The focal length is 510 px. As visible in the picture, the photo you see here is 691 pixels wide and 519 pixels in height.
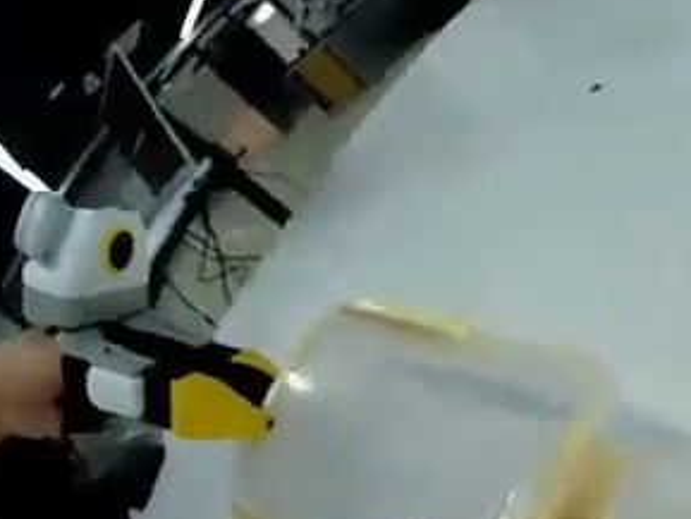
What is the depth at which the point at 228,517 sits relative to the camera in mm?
378

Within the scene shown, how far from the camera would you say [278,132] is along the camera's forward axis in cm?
579.1

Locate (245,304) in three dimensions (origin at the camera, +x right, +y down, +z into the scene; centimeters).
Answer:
(-13.8, 5.8, 68.1)

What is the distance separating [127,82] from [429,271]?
61.1 centimetres

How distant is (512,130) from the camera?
0.397m

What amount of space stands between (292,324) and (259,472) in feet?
0.915

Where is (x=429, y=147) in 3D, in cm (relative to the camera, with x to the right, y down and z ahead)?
(8.3, -11.8, 51.6)

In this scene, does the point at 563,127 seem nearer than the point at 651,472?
No

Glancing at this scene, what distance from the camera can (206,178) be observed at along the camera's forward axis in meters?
0.720

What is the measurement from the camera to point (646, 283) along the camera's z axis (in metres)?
0.200

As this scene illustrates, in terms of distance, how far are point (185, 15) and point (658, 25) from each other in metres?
6.724

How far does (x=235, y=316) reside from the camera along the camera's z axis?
0.681 metres

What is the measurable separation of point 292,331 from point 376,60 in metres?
4.966

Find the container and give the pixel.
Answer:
(422,436)

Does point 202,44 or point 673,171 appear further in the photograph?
point 202,44

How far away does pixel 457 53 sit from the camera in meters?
0.691

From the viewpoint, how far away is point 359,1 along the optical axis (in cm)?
491.2

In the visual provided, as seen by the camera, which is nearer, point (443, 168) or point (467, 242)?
point (467, 242)
